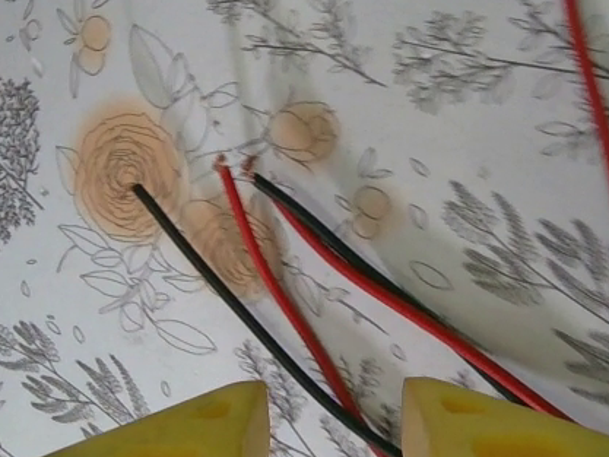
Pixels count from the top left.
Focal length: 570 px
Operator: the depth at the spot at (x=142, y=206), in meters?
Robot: approximately 0.170 m
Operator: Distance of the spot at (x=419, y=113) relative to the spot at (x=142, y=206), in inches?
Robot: approximately 3.4 in
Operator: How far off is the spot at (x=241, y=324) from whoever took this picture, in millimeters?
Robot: approximately 162 mm
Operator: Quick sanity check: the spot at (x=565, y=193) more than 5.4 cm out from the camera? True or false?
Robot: true
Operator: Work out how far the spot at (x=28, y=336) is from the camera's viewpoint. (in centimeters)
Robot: approximately 19.3 cm
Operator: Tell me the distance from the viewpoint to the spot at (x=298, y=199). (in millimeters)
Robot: approximately 151 mm
